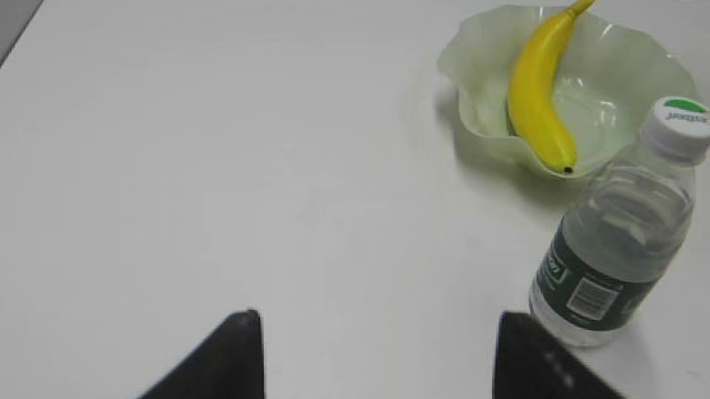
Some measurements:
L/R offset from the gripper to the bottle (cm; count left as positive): -12.8
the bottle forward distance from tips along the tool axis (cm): 20.2
